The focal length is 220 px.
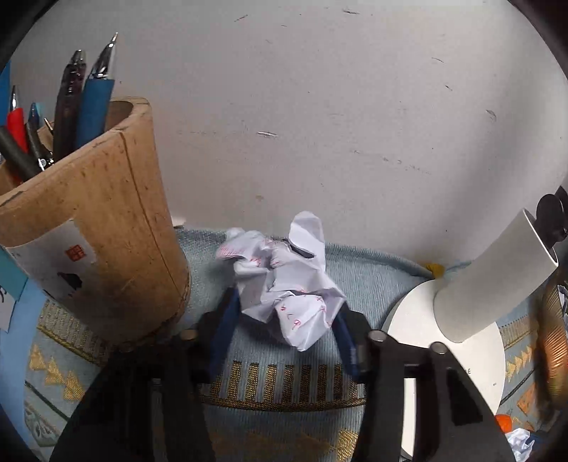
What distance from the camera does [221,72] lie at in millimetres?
80

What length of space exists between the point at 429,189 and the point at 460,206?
41 millimetres

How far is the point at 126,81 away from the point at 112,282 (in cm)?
10.6

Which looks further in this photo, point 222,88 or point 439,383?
point 222,88

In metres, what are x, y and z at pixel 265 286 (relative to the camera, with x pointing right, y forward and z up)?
(-0.007, 0.100, -0.023)

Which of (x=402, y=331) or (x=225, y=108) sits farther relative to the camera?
(x=402, y=331)

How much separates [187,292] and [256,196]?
77 mm

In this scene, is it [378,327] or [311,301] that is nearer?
[311,301]

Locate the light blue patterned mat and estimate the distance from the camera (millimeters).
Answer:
(284, 419), 94 millimeters

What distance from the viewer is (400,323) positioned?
12.5 cm

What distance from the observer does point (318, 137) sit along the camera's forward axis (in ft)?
0.345

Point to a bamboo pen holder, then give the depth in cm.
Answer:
(107, 231), 5.6 cm

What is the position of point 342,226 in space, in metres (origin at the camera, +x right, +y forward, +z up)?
(0.043, 0.152, 0.008)

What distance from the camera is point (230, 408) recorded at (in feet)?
0.313

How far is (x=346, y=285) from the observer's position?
160mm

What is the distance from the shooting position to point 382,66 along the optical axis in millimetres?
73

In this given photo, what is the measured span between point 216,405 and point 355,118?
0.578 feet

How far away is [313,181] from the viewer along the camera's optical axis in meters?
0.126

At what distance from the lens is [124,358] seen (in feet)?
0.197
